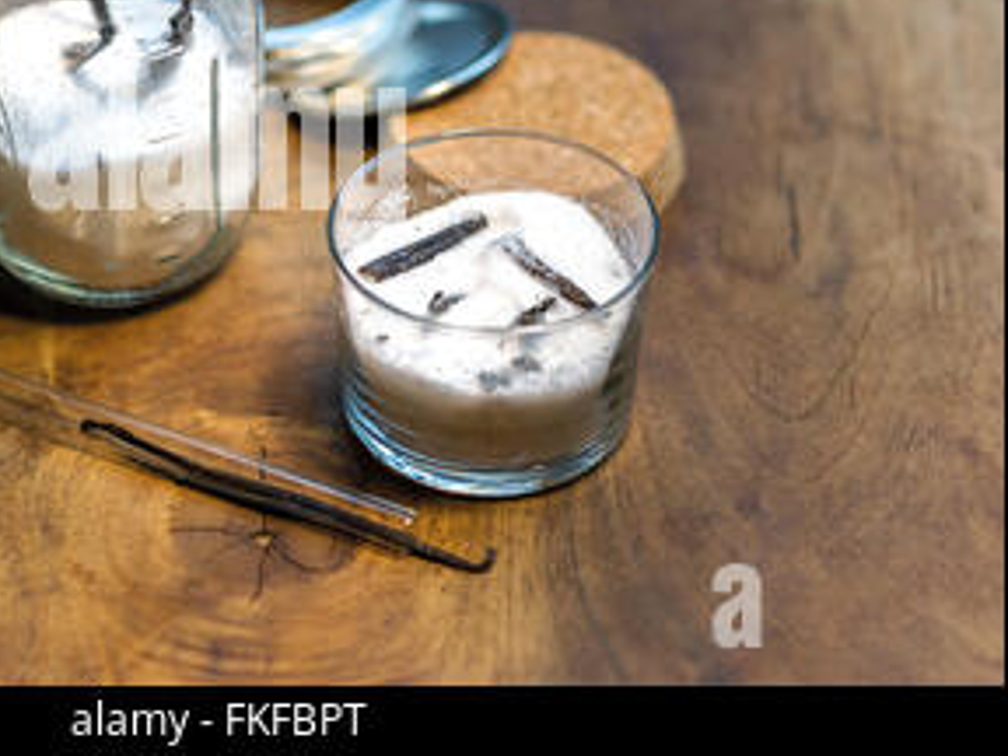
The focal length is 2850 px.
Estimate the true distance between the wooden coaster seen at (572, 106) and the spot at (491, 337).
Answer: about 15.4 centimeters
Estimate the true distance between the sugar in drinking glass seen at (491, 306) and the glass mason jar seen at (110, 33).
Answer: about 12.1 centimeters
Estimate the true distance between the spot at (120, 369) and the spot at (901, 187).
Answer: about 23.0 centimeters
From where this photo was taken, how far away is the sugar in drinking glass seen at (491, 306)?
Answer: about 70.3 centimeters
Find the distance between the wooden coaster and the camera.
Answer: about 82.0 centimeters
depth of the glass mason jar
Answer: about 73.1 centimeters
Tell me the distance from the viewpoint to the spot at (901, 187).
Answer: about 81.0 centimeters
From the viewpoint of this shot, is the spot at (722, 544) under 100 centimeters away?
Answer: yes
